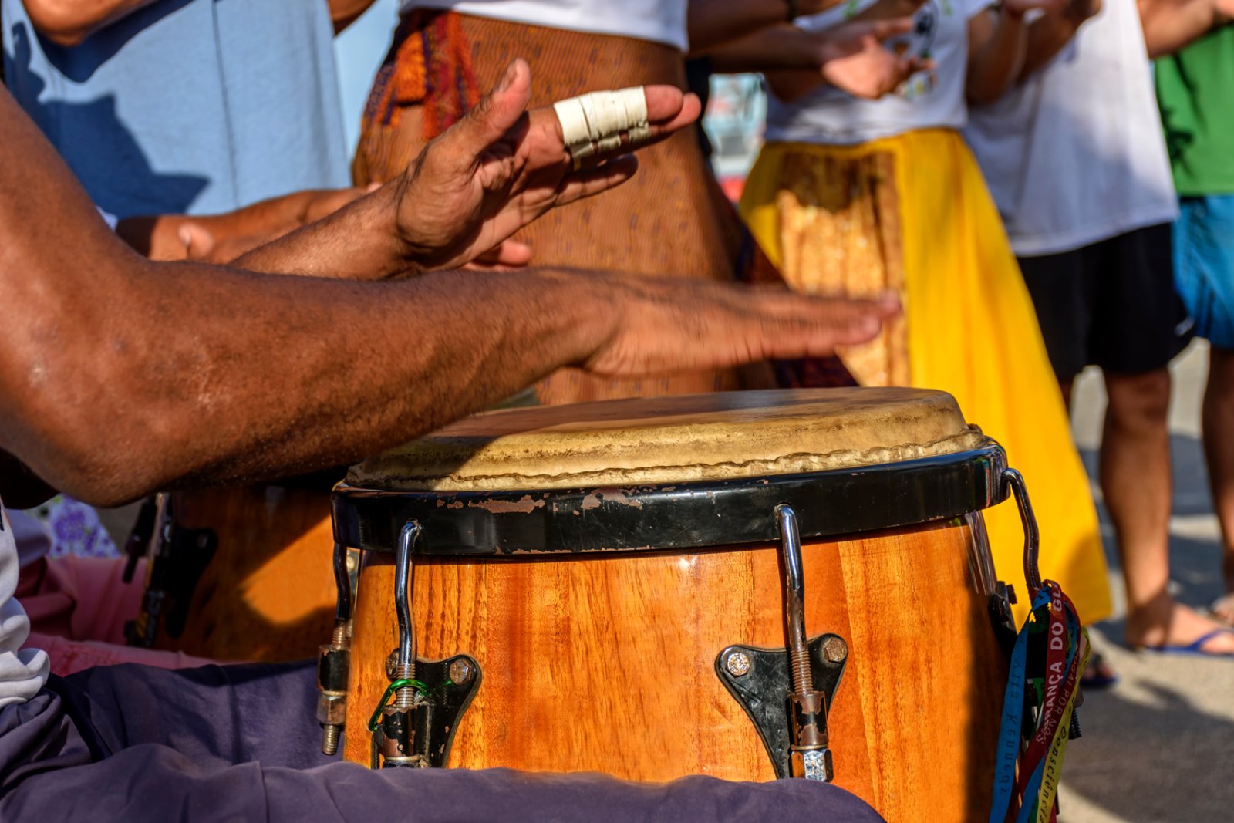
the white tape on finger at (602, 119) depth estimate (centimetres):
112.8
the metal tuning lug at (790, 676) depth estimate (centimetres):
92.1
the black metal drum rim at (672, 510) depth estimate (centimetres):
91.4
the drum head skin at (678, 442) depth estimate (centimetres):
93.9
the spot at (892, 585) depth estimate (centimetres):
94.4
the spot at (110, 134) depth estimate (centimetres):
162.6
